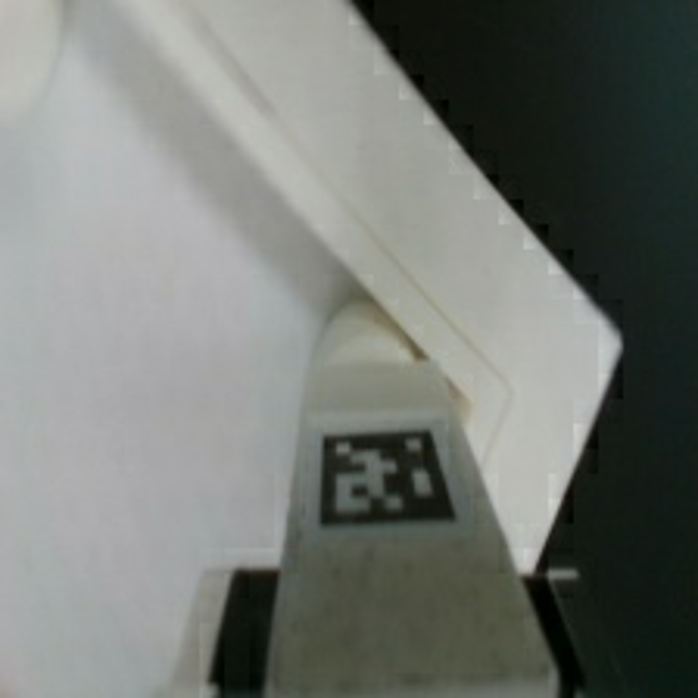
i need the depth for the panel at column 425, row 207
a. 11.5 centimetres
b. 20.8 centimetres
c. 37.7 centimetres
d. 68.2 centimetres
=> a.
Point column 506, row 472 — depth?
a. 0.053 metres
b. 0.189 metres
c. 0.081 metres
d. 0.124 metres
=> d.
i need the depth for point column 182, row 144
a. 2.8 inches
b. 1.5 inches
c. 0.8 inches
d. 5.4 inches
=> d.
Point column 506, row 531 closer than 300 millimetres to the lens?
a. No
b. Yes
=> b.
